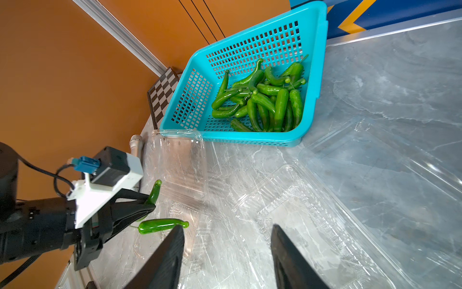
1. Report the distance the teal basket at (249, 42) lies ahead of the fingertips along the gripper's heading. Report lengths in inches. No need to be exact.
15in
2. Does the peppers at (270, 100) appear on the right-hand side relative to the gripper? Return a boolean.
true
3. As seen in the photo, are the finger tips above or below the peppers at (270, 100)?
below
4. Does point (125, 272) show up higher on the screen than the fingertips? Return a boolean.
false
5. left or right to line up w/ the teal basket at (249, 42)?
right
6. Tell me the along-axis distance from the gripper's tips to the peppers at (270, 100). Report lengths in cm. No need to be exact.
28cm
